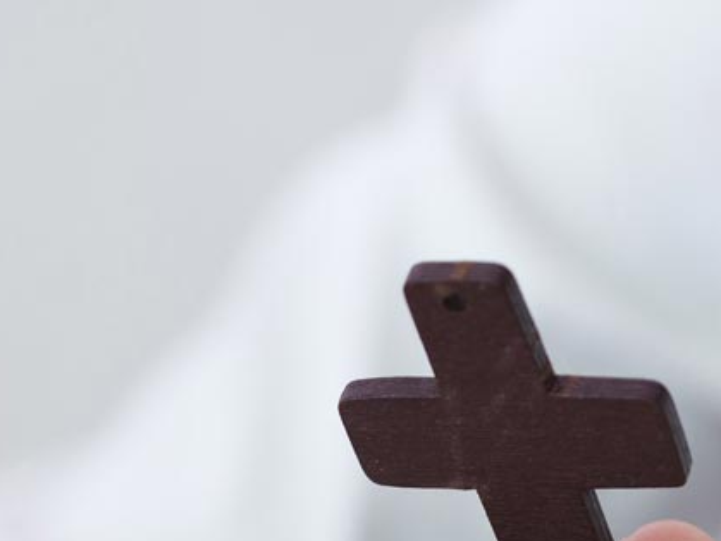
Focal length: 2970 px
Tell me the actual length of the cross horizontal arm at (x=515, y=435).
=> About 5.1 cm.
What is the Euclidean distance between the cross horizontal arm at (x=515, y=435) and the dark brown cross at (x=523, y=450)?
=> About 0.3 cm.
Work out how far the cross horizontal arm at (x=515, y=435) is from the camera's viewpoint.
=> About 44.4 cm.
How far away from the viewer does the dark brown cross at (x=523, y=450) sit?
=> About 44.6 cm.
